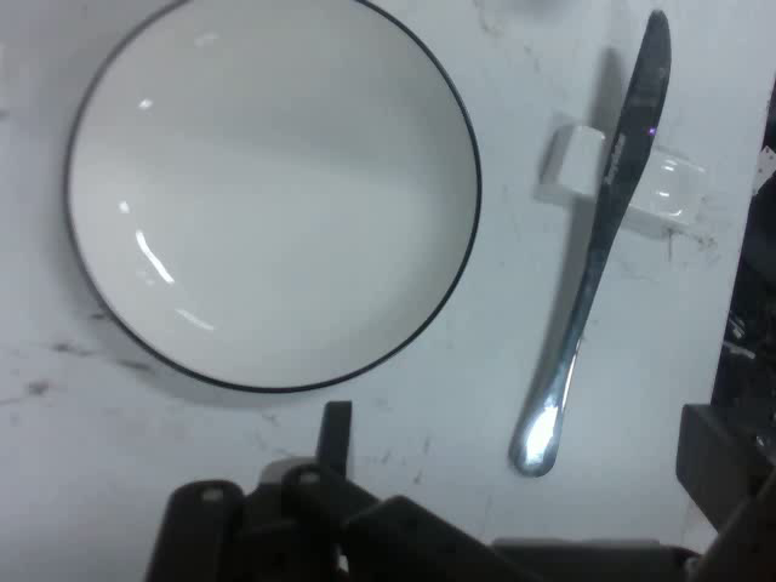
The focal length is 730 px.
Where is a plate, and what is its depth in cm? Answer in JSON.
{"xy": [273, 195], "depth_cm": 34.6}
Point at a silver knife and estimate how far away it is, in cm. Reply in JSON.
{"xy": [594, 255], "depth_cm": 36.0}
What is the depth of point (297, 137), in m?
0.34
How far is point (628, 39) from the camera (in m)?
0.37
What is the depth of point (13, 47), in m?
0.33
